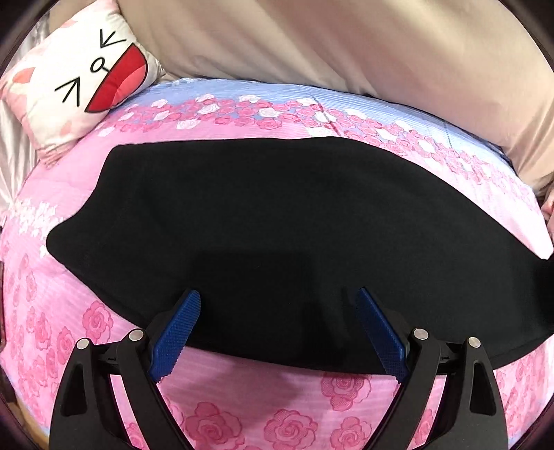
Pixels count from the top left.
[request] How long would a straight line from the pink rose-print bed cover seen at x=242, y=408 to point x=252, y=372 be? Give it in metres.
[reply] 0.027
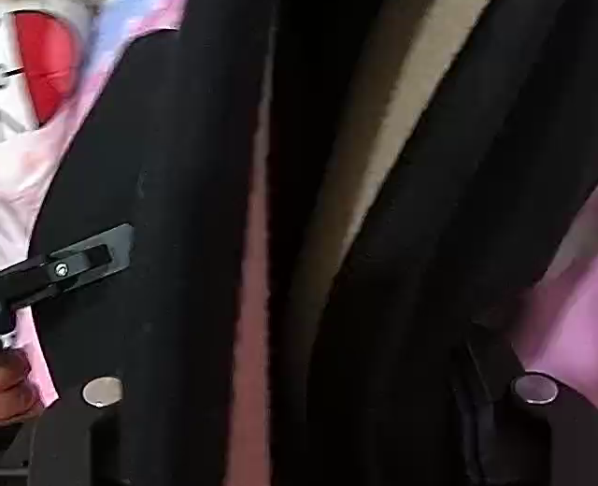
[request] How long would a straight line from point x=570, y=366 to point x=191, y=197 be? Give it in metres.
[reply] 0.127
